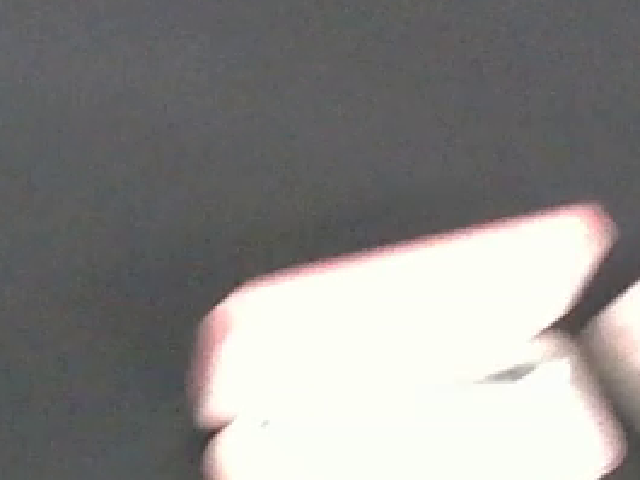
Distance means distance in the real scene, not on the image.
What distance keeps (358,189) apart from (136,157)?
0.333 ft

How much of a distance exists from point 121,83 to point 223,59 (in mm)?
52

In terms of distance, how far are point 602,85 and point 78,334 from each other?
320mm

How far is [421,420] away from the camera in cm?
42.8

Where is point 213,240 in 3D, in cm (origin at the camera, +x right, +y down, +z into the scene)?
(-4.5, 0.1, 46.4)

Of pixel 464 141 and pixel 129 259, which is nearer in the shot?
pixel 129 259

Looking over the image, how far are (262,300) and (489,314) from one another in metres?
0.111

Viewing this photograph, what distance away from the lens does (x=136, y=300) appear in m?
0.439

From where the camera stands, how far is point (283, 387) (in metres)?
0.401

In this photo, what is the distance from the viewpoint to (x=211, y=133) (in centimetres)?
49.6

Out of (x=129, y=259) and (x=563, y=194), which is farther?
(x=563, y=194)

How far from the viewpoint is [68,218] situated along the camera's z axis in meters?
0.453

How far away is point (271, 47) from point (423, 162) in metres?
0.094

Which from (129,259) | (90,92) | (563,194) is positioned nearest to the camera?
(129,259)

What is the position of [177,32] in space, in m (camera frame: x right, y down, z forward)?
(-0.066, -0.097, 0.524)

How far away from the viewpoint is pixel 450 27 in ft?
1.882

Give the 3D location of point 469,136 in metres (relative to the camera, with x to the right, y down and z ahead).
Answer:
(0.076, -0.051, 0.535)

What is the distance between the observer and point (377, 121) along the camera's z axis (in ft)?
1.721

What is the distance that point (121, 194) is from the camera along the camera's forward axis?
46.6cm

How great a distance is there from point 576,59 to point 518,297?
8.34 inches

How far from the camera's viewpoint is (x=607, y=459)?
44.9 centimetres

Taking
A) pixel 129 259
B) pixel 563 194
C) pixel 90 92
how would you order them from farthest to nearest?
1. pixel 563 194
2. pixel 90 92
3. pixel 129 259
